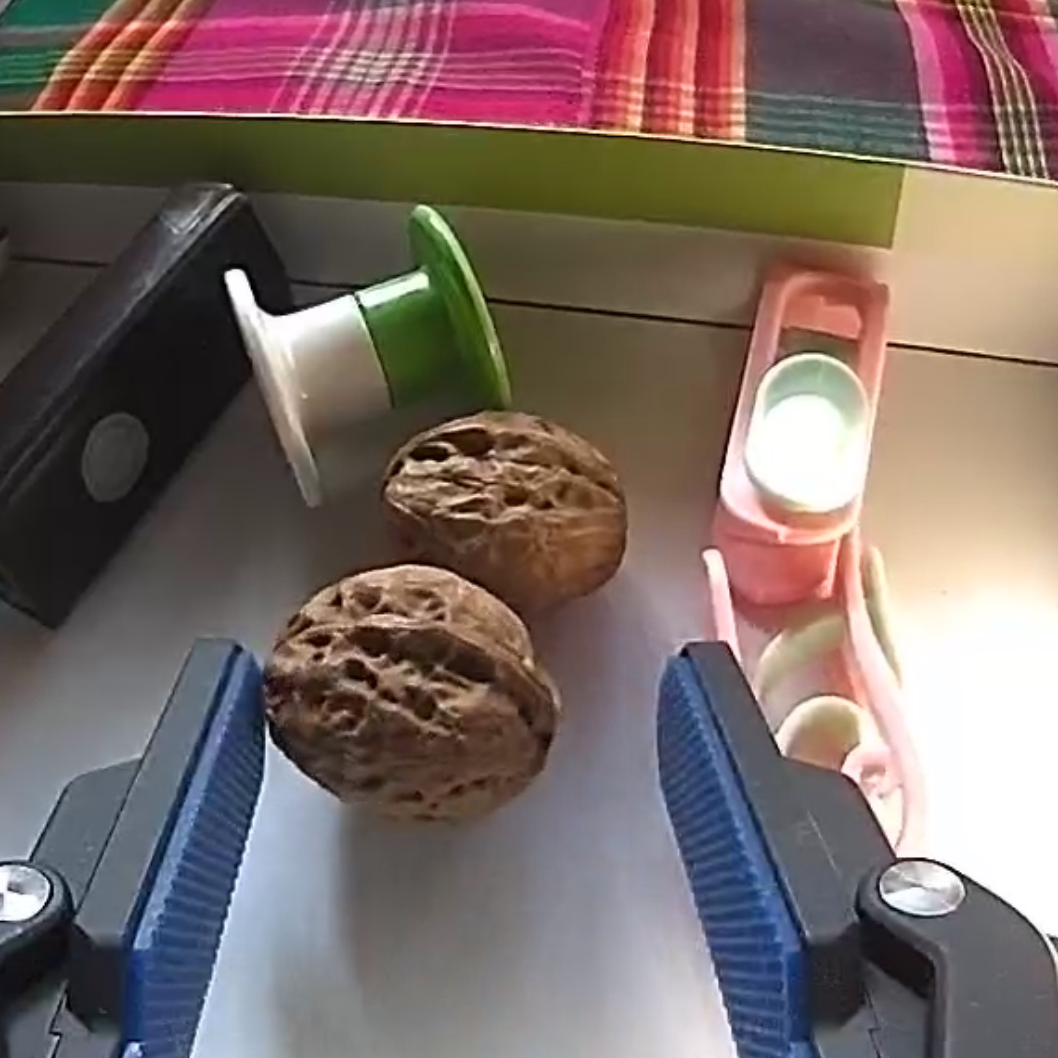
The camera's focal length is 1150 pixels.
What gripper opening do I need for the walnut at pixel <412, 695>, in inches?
1.2 inches
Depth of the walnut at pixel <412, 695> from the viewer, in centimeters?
11.2 centimeters
